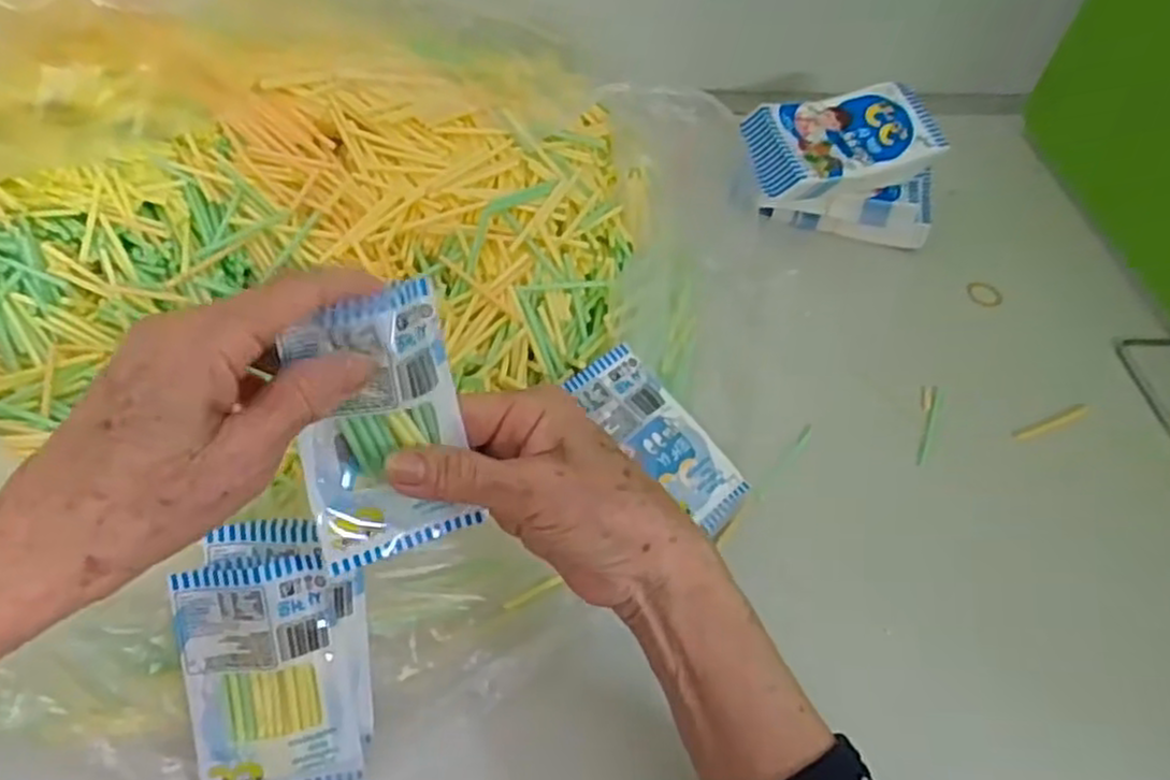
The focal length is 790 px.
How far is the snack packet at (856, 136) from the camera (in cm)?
52.6
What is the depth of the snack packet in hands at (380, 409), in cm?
29.9
